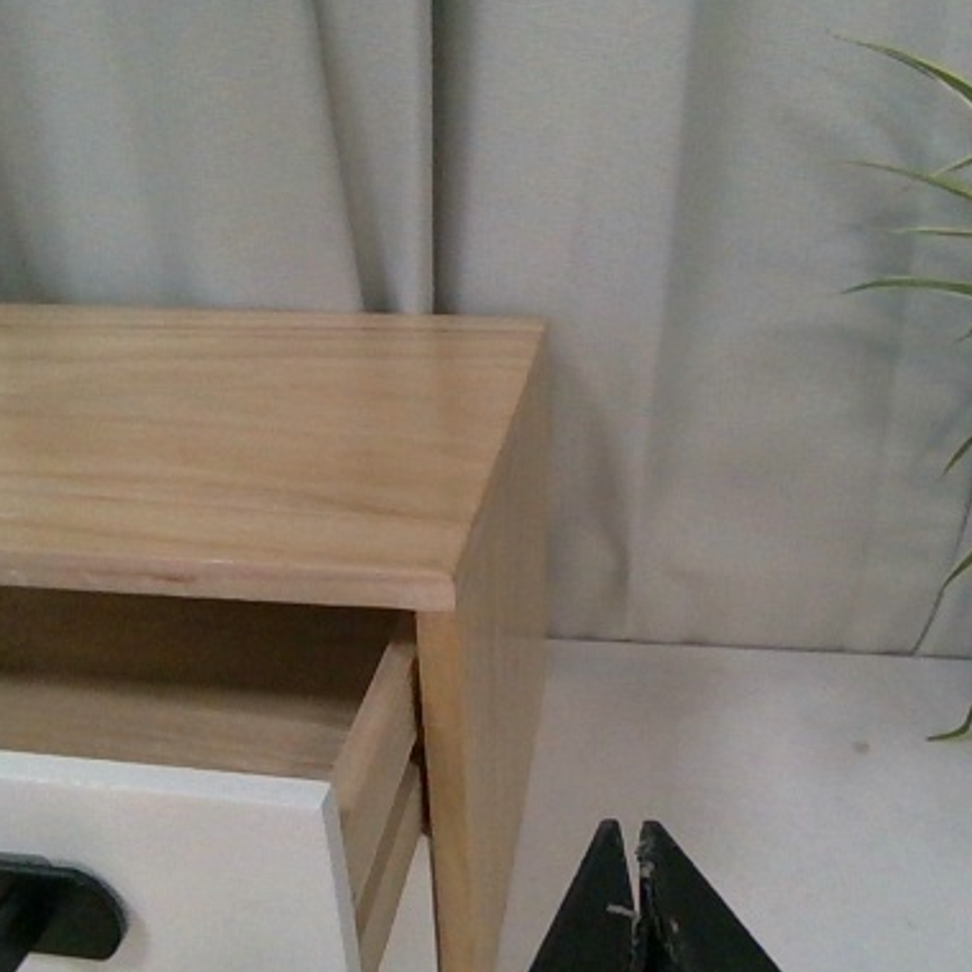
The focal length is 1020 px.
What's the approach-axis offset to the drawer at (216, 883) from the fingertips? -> 91 millimeters.
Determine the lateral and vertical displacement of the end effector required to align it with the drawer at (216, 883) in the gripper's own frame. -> 77 millimeters left, 97 millimeters down.
